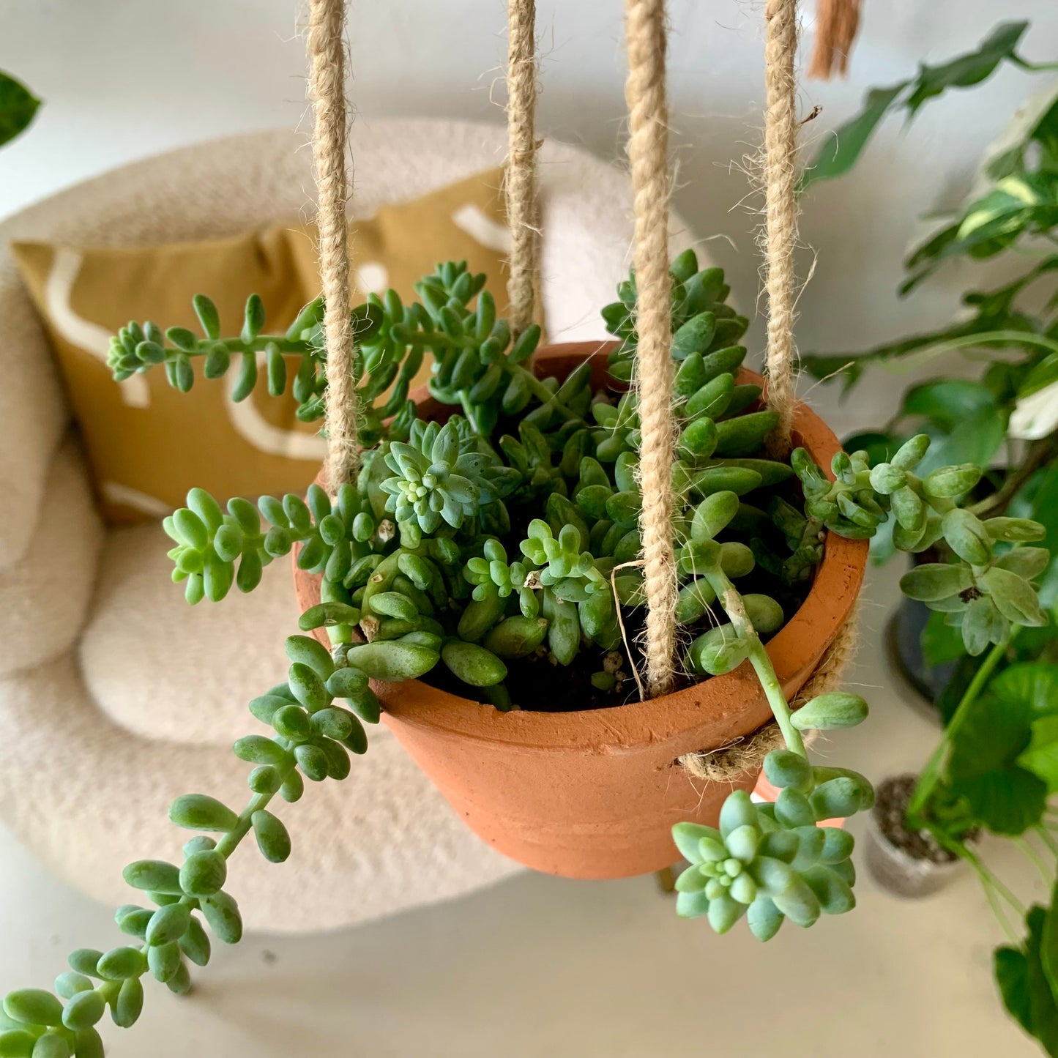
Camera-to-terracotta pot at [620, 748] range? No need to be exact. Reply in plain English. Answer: I'd say 43 cm.
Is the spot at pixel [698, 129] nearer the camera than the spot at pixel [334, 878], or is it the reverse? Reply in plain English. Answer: Looks like the spot at pixel [334, 878].
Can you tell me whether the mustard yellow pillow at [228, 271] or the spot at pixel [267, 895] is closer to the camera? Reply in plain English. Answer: The spot at pixel [267, 895] is nearer.
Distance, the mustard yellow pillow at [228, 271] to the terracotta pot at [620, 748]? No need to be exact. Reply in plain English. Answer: Just about 67 cm.
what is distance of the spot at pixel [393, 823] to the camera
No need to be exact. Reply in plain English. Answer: It's about 86 cm away.
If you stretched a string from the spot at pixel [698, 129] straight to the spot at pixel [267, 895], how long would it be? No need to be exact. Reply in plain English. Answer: About 68 cm apart.
